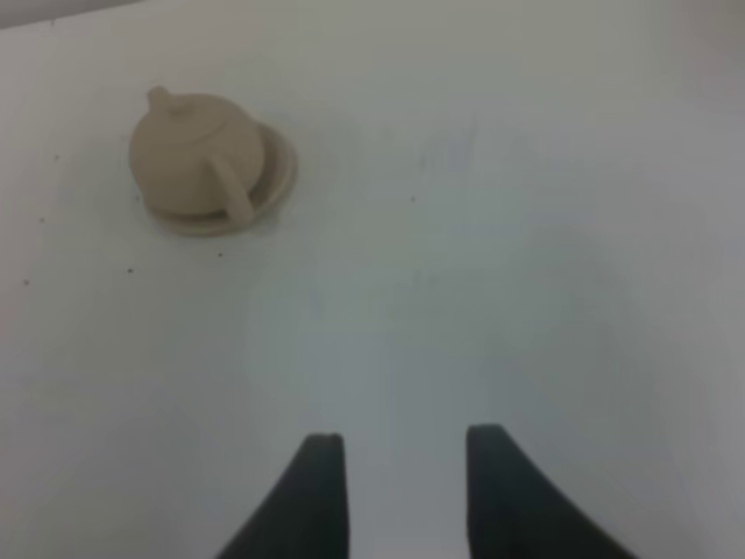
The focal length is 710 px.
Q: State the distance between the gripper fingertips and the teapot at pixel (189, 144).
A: approx 14.4 inches
